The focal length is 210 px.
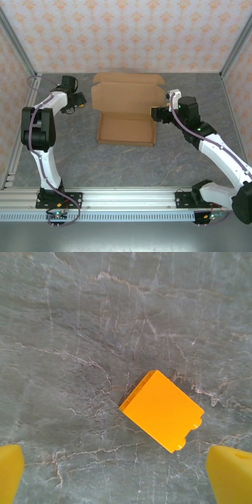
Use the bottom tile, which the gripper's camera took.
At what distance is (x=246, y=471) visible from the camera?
70 millimetres

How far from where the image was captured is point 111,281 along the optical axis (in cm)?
13.1

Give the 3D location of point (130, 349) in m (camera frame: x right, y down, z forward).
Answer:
(0.002, -0.018, 0.132)

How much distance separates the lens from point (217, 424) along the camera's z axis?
14.2 centimetres

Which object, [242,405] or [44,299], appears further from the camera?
[242,405]

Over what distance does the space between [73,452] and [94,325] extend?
0.262 ft

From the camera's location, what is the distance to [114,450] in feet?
0.425

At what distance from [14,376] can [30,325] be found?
0.033m

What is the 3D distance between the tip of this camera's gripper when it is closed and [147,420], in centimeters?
3.2

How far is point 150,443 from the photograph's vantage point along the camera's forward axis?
134 millimetres

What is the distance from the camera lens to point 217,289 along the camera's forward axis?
144mm

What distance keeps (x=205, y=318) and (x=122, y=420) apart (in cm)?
8.8

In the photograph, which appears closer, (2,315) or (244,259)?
(2,315)

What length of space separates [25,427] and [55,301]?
0.079 meters

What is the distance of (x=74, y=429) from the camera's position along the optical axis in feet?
0.411

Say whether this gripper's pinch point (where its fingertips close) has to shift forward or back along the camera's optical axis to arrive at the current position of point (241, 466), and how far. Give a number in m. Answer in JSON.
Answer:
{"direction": "back", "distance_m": 0.020}

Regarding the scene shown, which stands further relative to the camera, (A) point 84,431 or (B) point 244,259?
(B) point 244,259

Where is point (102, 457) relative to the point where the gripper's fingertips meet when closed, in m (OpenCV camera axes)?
(-0.010, 0.015, 0.035)

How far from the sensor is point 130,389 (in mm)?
132

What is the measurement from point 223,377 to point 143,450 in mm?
73

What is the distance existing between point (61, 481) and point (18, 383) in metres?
0.065

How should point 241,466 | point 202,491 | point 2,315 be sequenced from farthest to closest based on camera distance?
point 202,491 > point 2,315 > point 241,466

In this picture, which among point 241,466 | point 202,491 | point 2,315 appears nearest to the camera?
point 241,466

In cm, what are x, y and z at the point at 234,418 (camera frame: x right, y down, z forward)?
(7.4, 2.7, 14.5)

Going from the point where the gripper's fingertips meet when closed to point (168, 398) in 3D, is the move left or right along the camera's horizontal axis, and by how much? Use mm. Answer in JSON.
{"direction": "right", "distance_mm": 29}

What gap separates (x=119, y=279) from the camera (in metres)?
0.132

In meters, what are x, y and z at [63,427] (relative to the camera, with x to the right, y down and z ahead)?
(-0.038, 0.030, 0.124)
